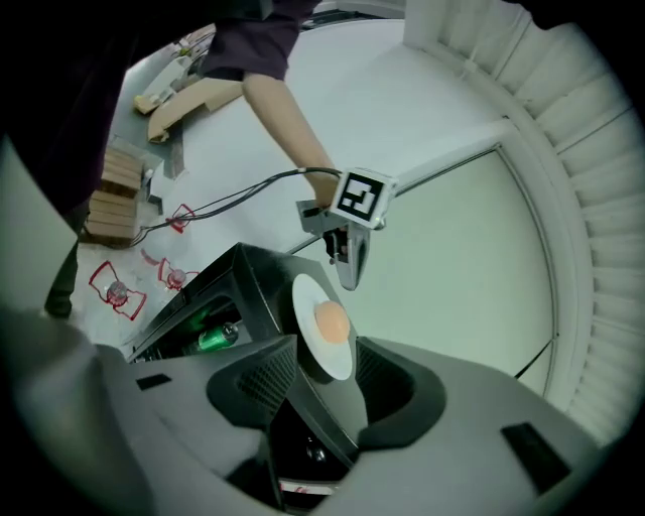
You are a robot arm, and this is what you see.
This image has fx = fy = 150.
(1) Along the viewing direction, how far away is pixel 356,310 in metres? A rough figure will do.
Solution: 0.77 m
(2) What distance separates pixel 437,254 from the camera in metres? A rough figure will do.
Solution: 0.69 m
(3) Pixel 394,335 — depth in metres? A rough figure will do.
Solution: 0.75 m
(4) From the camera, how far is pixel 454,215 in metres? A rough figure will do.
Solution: 0.66 m
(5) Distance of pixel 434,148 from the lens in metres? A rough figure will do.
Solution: 0.54 m
